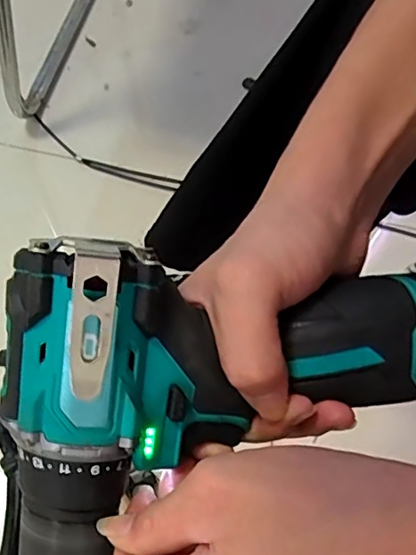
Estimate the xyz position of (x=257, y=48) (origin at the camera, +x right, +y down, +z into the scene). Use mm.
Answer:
(76, -371, 1007)

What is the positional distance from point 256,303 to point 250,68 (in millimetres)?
896

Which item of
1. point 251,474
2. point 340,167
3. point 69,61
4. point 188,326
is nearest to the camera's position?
point 251,474

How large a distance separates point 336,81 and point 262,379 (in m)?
0.131

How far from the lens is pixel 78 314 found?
18.0cm

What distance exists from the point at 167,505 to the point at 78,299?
7.8cm

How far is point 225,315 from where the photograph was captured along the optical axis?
0.641 feet

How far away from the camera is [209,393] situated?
21.0cm

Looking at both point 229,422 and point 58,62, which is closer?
point 229,422

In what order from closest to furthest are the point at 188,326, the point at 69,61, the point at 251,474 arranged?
1. the point at 251,474
2. the point at 188,326
3. the point at 69,61

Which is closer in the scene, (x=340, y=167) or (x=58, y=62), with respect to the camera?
(x=340, y=167)

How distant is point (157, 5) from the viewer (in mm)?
1090

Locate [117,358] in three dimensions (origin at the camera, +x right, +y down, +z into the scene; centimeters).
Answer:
(-3.3, 3.0, 19.1)

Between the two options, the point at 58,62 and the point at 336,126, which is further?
the point at 58,62

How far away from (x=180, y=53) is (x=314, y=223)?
895mm

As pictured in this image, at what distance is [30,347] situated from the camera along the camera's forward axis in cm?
18.8

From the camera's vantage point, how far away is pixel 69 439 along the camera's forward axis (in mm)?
184

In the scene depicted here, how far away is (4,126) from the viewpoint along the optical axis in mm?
882

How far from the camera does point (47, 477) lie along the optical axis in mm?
188

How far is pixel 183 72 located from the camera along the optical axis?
99.6 centimetres

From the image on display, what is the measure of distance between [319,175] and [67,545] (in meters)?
0.178

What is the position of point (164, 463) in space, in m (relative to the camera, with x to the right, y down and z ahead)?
(-0.017, 0.077, 0.211)

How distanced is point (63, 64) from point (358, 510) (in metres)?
0.981
